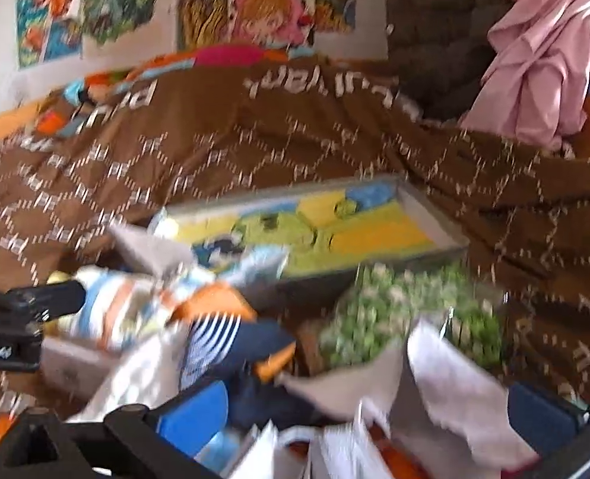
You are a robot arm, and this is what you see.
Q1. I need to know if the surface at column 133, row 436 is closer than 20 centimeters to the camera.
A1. Yes.

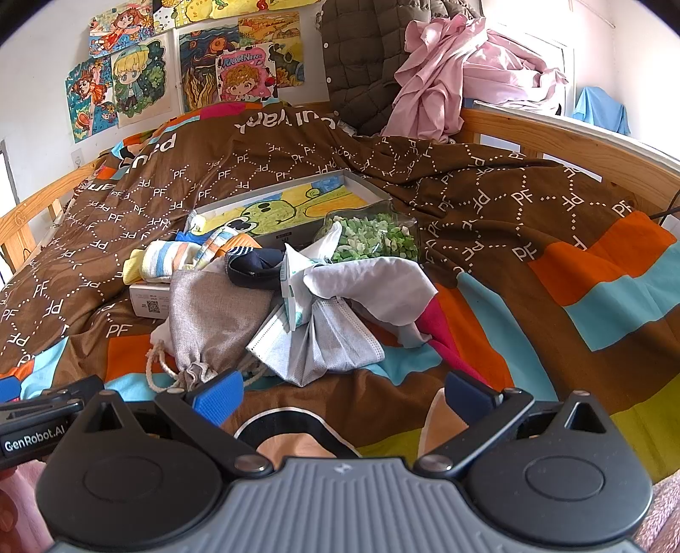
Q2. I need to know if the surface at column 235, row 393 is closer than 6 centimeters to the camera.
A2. No.

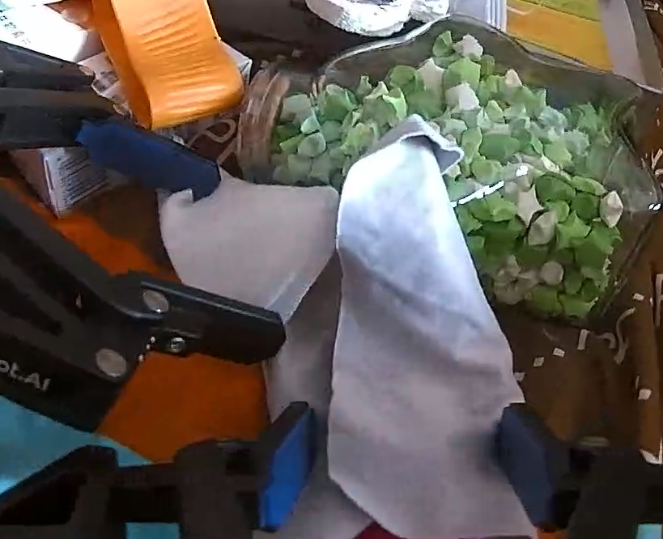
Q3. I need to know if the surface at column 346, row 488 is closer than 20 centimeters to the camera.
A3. Yes.

